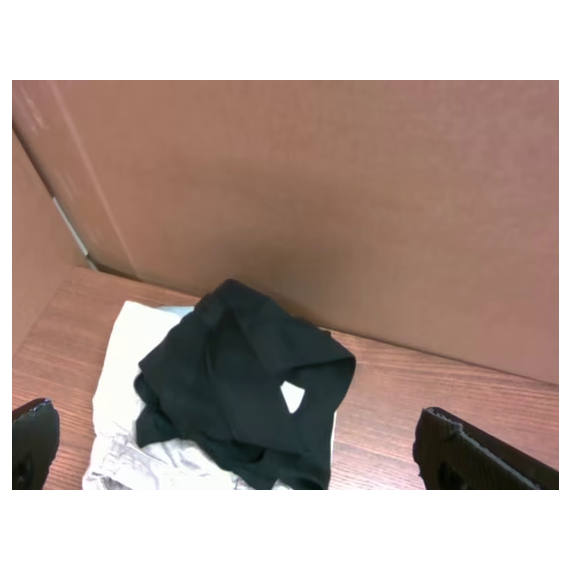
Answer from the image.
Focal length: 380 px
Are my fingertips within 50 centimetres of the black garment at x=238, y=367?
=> Yes
